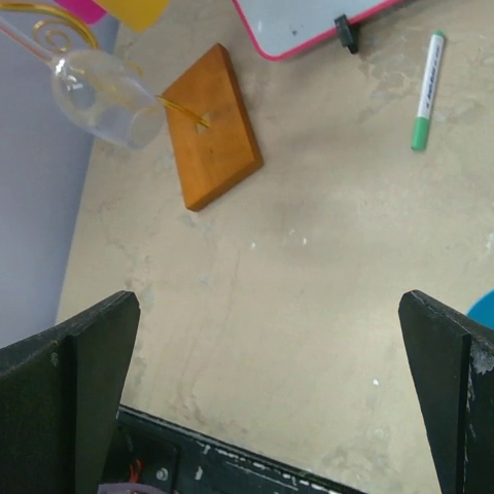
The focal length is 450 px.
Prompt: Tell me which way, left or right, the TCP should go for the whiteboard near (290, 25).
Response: right

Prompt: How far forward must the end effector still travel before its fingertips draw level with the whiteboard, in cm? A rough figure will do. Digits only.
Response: 43

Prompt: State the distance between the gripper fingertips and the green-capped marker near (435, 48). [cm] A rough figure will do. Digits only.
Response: 40

